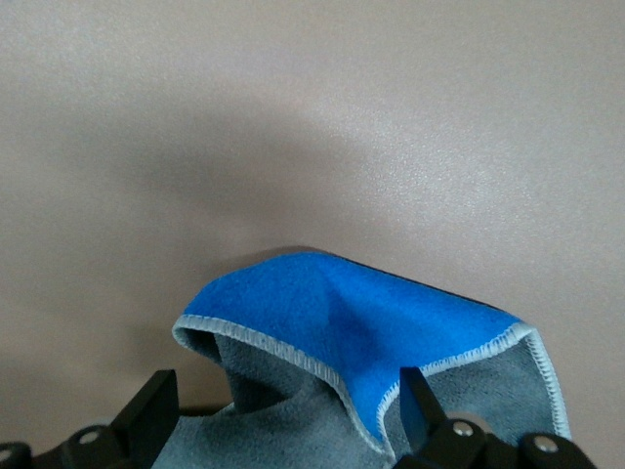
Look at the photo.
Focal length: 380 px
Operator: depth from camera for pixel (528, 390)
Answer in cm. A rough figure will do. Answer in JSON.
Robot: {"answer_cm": 18}
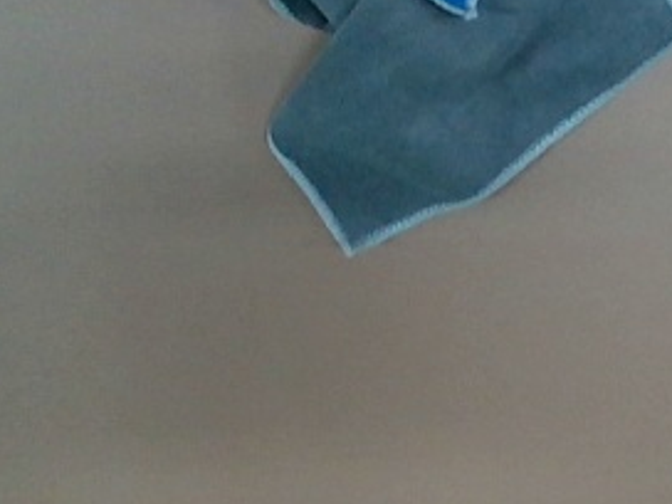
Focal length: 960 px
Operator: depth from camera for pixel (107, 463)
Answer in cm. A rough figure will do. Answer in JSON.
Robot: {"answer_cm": 66}
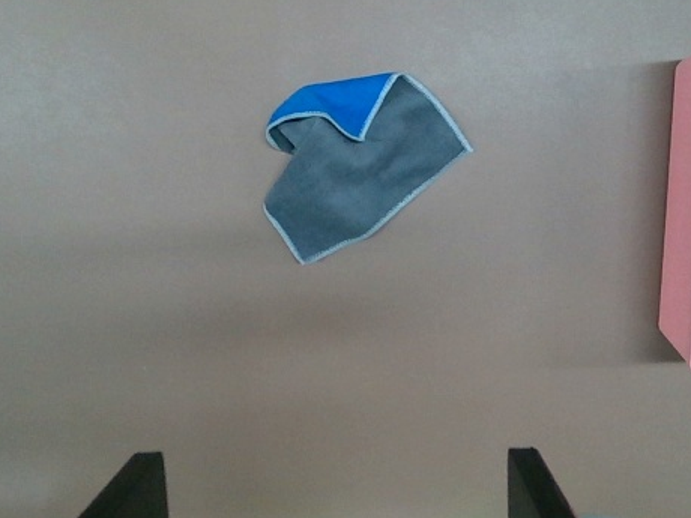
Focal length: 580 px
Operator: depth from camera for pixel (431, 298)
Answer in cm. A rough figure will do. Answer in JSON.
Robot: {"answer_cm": 67}
